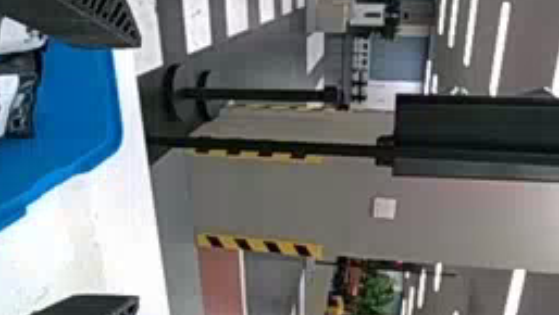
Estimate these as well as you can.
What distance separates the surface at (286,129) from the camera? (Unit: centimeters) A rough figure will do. 291 cm
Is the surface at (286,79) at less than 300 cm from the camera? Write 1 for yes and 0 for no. 0
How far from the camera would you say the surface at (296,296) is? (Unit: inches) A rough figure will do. 285 in
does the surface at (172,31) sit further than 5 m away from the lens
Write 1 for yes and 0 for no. 0
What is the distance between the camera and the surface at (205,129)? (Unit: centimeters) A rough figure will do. 297 cm
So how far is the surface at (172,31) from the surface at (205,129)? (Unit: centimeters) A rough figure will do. 65 cm
